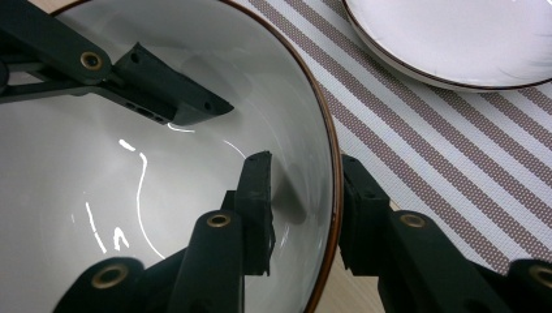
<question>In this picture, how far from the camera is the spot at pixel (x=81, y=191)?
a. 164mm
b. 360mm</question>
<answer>a. 164mm</answer>
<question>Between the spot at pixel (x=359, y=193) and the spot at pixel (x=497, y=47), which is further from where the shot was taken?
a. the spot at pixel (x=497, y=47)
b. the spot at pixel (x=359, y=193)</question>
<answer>a. the spot at pixel (x=497, y=47)</answer>
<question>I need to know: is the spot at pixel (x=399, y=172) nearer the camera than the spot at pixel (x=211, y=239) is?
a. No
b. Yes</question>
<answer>a. No</answer>
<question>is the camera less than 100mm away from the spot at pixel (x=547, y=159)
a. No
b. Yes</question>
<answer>a. No</answer>
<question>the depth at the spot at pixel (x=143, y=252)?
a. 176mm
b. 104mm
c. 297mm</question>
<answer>a. 176mm</answer>
